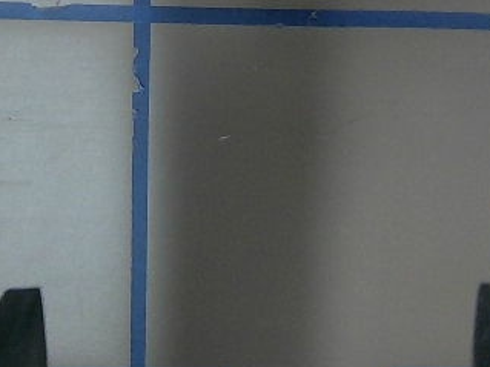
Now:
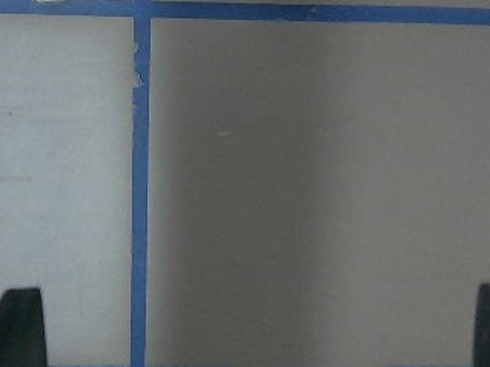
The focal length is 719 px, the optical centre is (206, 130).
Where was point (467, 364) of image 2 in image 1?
[468, 365]
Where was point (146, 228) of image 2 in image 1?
[146, 231]
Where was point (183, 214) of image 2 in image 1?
[183, 218]
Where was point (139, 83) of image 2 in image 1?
[138, 88]
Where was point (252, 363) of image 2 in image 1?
[252, 365]
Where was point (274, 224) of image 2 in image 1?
[273, 228]
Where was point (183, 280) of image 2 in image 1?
[183, 283]
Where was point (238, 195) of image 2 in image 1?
[238, 199]
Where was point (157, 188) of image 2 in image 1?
[157, 192]
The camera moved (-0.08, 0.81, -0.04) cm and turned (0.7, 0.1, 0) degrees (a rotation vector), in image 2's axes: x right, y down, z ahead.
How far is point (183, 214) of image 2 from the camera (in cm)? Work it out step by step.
Match in image 1: (183, 218)
Lens distortion: small
With the camera's turn undone = (183, 218) rotated by (-0.7, -0.1, 0) degrees = (182, 227)
Shift in y = 227 − 214 = 13 px
Pixels from centre = 227 − 130 = 97 px
Depth = (focal length × move down − pixels from centre × move ahead) ÷ shift = (719 × 0.81 − 97 × (-0.04)) ÷ 13 = (582.39 − (-3.88)) ÷ 13 = 586.27 ÷ 13 = 45.1 cm
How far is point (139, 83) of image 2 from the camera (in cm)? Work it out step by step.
Match in image 1: (138, 88)
Lens distortion: small
With the camera's turn undone = (138, 88) rotated by (-0.7, -0.1, 0) degrees = (137, 97)
Shift in y = 97 − 83 = 14 px
Pixels from centre = 97 − 130 = -33 px
Depth = (focal length × move down − pixels from centre × move ahead) ÷ shift = (719 × 0.81 − (-33) × (-0.04)) ÷ 14 = (582.39 − 1.32) ÷ 14 = 581.07 ÷ 14 = 41.5 cm
